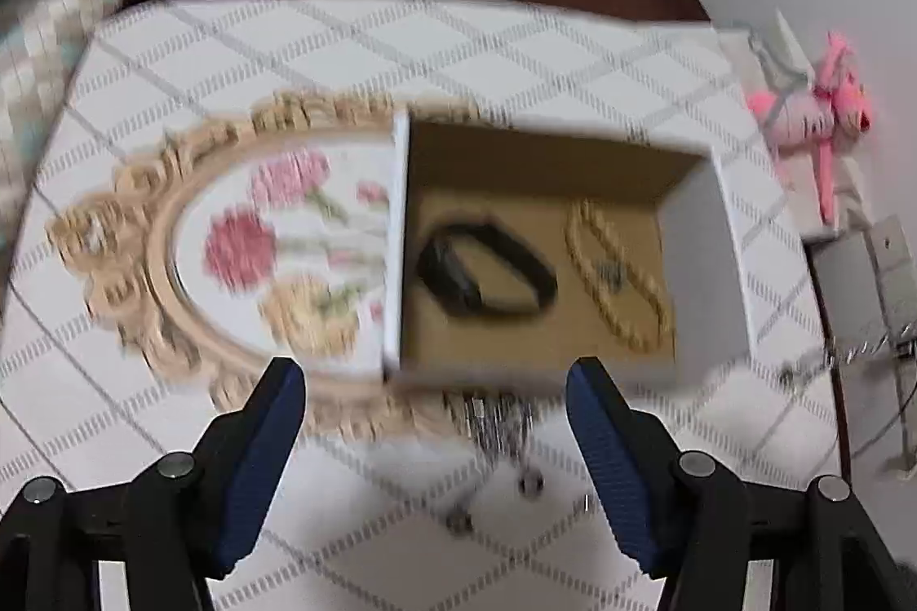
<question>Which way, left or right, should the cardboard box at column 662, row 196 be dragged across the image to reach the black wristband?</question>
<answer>Left</answer>
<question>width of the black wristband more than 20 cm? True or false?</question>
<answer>False</answer>
